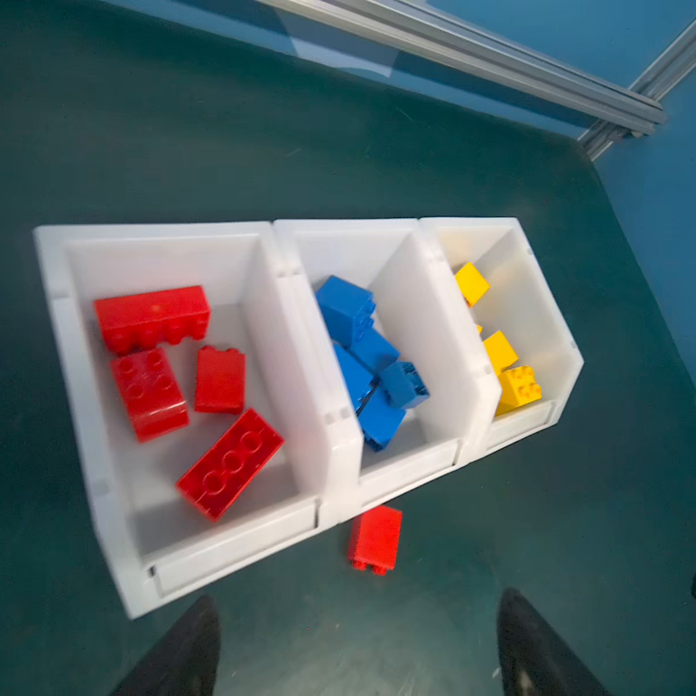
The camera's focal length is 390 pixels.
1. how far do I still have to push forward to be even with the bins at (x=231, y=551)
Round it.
Approximately 0.09 meters.
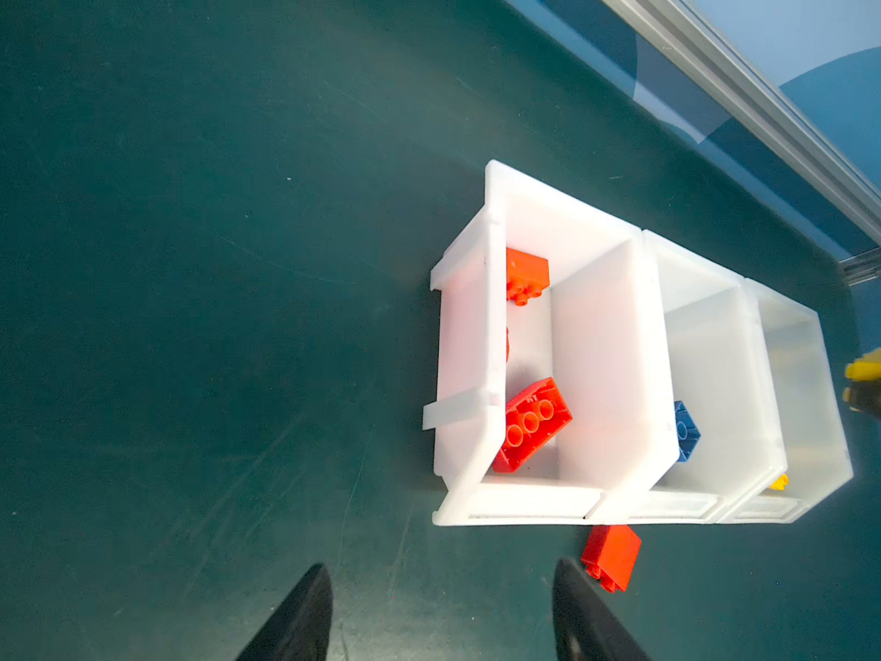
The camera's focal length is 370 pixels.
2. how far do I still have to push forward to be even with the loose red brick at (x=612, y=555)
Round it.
Approximately 0.11 meters.
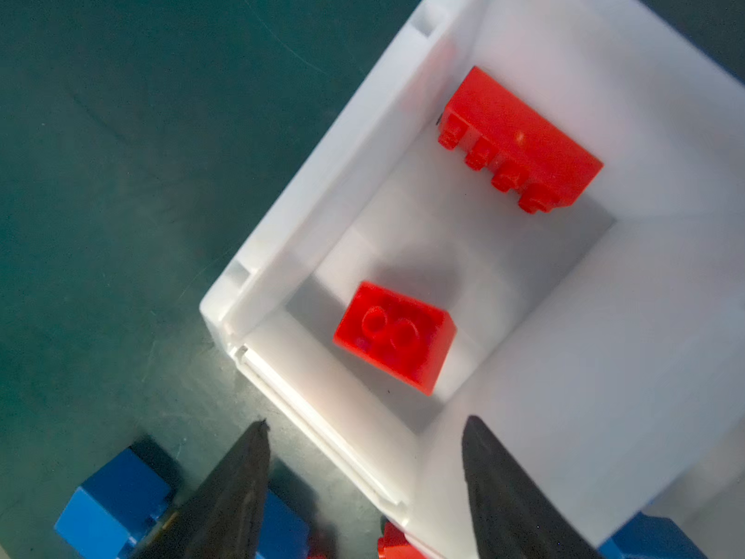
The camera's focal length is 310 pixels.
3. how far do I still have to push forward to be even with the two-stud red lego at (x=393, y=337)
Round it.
Approximately 0.04 meters.
